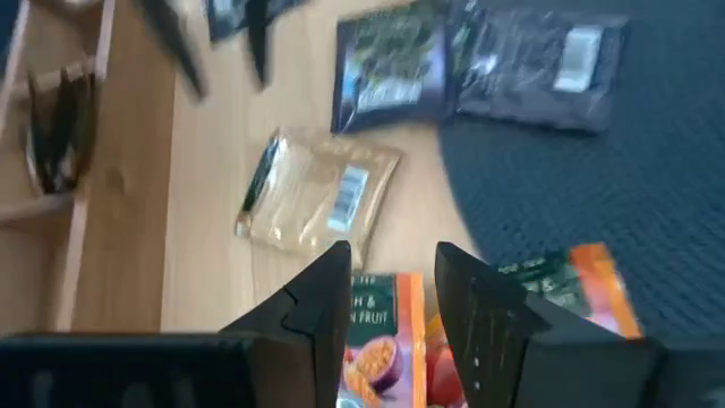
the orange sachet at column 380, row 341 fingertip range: 2.2in
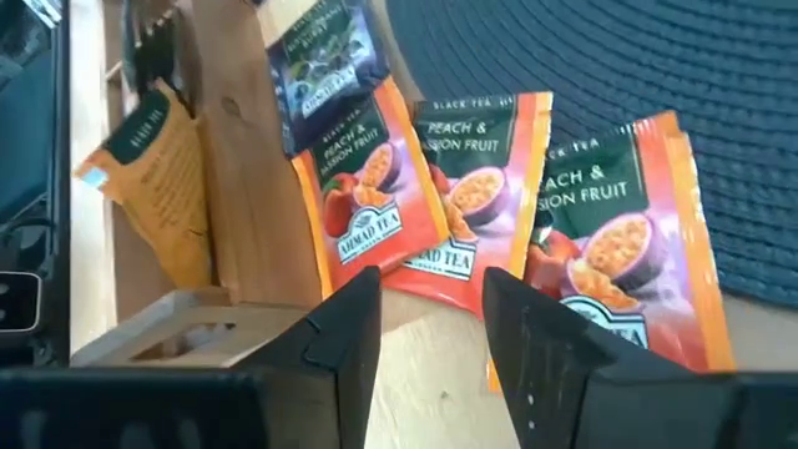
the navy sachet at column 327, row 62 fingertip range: 5.4in
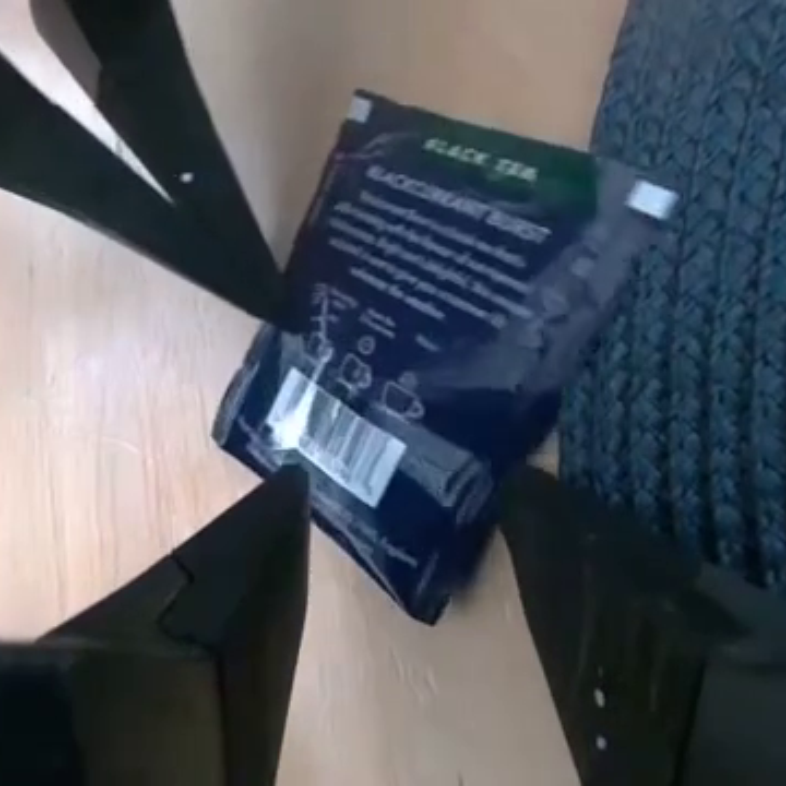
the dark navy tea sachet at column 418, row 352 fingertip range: 1.0in
